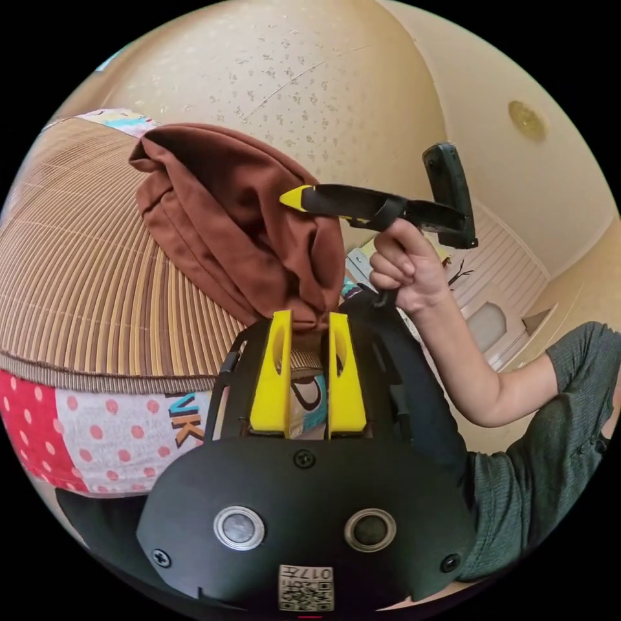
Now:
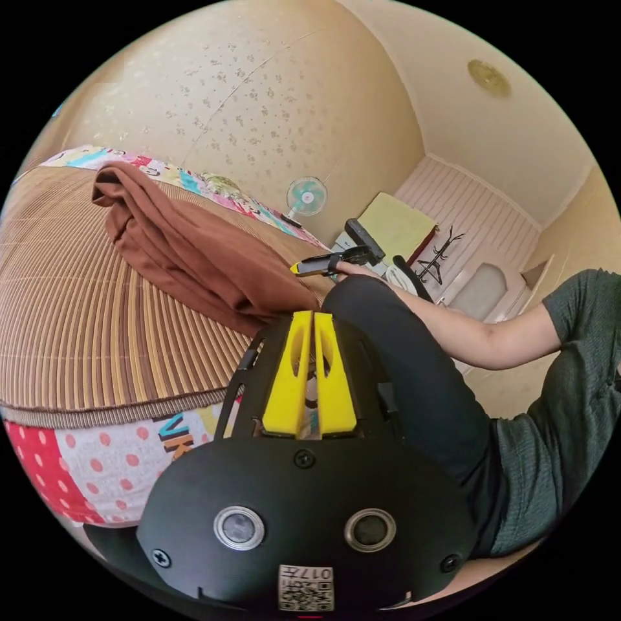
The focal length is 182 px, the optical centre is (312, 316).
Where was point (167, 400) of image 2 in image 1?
[183, 378]
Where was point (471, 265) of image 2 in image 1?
[475, 302]
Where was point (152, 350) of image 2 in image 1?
[173, 329]
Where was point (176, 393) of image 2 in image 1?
[191, 373]
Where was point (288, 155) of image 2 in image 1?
[319, 163]
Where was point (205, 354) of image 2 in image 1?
[221, 342]
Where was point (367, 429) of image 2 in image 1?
on the gripper
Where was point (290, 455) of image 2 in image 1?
on the gripper
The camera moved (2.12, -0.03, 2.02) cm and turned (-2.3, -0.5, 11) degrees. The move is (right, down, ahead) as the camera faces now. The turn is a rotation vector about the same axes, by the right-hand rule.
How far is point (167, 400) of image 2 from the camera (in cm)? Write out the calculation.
In image 1: (183, 378)
Lens distortion: too large to triangulate
Depth ≈ 11.6 cm
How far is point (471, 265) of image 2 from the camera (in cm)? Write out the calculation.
In image 1: (475, 302)
Lens distortion: too large to triangulate
Depth ≈ 212.3 cm
